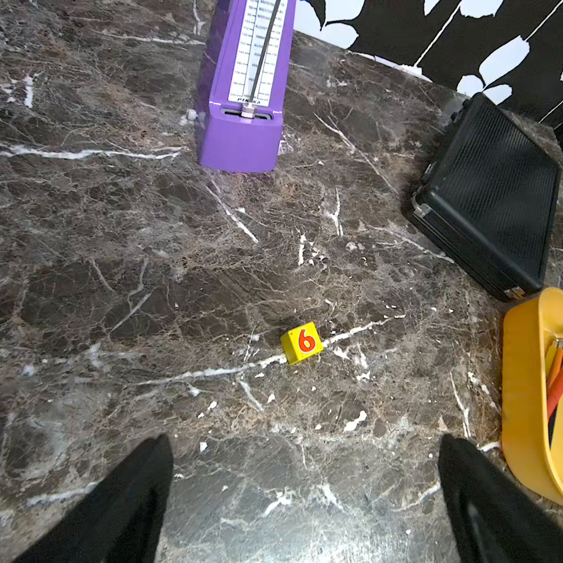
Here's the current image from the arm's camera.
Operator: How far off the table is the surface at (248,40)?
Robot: Around 124 millimetres.
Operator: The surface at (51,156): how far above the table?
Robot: Around 0 millimetres.
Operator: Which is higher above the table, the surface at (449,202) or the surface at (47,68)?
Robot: The surface at (449,202).
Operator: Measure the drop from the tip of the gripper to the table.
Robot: Around 207 millimetres.
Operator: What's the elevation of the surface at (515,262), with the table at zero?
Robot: Around 56 millimetres.
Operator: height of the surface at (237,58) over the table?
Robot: Around 109 millimetres.
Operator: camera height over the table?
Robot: Around 307 millimetres.
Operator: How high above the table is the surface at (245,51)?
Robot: Around 115 millimetres.
